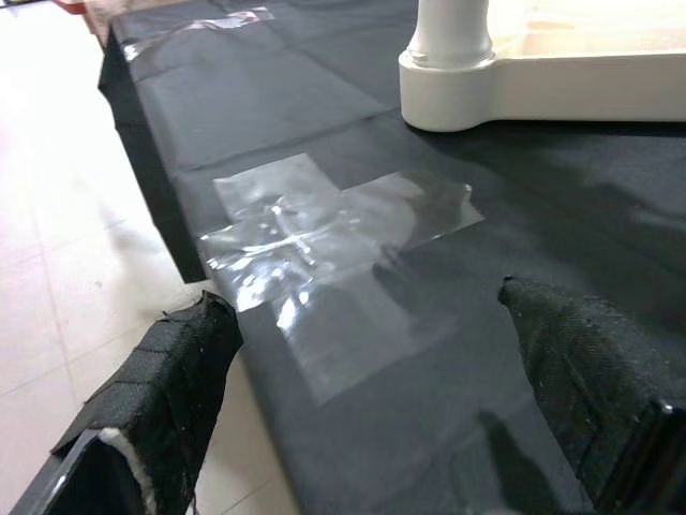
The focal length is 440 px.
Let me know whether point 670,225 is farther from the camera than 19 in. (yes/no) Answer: no
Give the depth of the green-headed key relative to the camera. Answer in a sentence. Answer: I don't see the green-headed key anywhere in the frame.
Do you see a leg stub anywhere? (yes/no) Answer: yes
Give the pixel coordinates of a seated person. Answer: There isn't a seated person in this view.
